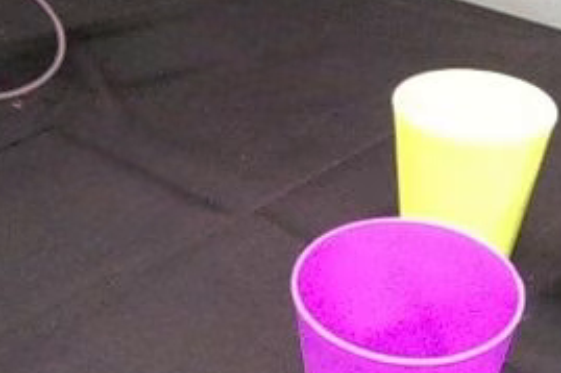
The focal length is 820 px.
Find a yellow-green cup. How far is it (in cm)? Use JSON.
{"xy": [476, 157], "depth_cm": 29.6}
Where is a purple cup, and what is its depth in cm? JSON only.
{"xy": [403, 367], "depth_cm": 19.8}
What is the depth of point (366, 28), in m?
0.61
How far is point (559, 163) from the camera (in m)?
0.45
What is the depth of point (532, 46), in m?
0.59
